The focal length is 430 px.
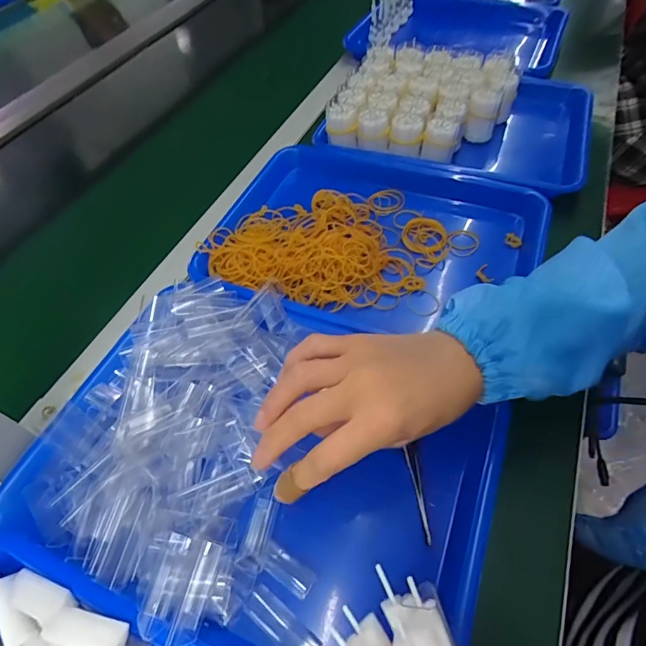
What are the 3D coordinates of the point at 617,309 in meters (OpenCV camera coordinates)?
(0.191, -0.009, 0.278)

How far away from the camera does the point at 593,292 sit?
0.934 ft

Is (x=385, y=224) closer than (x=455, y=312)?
No

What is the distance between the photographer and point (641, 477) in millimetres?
661

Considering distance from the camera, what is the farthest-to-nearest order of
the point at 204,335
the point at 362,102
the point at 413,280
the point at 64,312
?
the point at 64,312, the point at 362,102, the point at 413,280, the point at 204,335

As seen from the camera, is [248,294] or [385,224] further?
[385,224]

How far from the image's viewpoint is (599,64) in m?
0.693

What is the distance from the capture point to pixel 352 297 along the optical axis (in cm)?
42.5

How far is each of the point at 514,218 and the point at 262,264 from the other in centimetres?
28.4

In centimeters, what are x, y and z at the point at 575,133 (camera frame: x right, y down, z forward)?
(33.8, -25.4, 57.5)

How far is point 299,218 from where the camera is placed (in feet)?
1.620

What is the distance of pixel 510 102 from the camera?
568 millimetres

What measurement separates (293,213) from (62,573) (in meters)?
0.388

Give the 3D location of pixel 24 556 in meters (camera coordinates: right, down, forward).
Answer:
(-0.199, 0.156, 0.286)

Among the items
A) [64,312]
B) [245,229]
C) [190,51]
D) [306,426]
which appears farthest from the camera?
[190,51]

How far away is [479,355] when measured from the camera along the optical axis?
10.94 inches

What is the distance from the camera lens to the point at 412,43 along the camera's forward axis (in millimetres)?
611

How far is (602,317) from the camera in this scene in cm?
27.7

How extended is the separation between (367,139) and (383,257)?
0.183m

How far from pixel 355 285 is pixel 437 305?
82 millimetres

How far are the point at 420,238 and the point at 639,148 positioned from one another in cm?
67.4

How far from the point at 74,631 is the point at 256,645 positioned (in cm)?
10.8

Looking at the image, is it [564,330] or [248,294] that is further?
[248,294]
